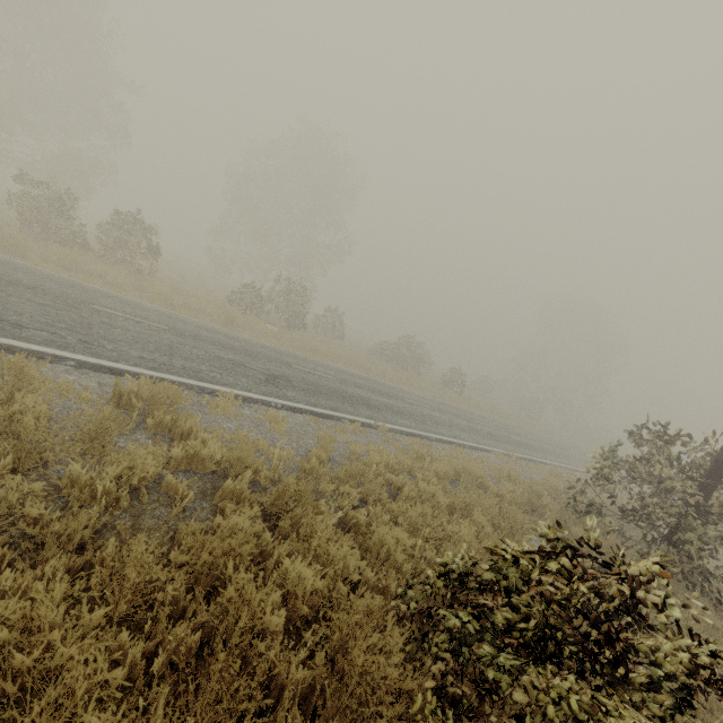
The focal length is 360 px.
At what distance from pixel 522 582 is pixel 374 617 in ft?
4.81

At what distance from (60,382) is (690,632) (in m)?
6.95

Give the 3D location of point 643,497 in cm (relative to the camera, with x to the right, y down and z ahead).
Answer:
(640, 309, 821)

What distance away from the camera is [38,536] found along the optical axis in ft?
9.10

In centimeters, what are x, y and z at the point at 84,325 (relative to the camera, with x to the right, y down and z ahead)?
(-568, -73, 740)

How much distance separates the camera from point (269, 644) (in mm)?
2756

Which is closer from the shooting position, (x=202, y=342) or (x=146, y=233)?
(x=202, y=342)

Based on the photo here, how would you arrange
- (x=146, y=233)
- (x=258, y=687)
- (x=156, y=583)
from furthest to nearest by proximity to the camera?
(x=146, y=233)
(x=156, y=583)
(x=258, y=687)

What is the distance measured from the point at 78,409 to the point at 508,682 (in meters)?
5.60

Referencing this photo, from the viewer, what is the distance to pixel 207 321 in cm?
1471

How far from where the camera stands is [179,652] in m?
2.64

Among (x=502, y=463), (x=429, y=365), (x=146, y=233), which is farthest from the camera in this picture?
(x=429, y=365)

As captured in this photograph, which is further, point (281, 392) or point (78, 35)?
point (78, 35)

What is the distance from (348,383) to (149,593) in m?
11.0

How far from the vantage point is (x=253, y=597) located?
2736 mm

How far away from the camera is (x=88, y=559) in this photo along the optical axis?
3.02 metres

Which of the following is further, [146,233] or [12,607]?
[146,233]

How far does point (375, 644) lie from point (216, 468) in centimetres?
285

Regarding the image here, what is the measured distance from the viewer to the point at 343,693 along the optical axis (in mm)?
2686

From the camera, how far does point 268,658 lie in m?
2.57
